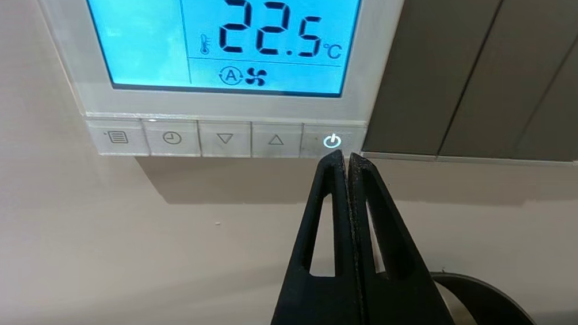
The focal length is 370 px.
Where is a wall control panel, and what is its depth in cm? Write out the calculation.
Position in the image: (375, 38)
Opposite edges: (61, 61), (386, 61)
Size in pixels = 386 − 61 = 325 px
True size ≈ 8.9 cm
Depth = focal length × true size ÷ size in pixels = 370 × 8.9 ÷ 325 = 10.1 cm
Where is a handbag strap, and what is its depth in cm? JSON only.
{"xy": [494, 314], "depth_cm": 23.1}
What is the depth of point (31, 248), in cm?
17.8
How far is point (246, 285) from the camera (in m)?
0.221
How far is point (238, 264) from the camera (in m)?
0.205
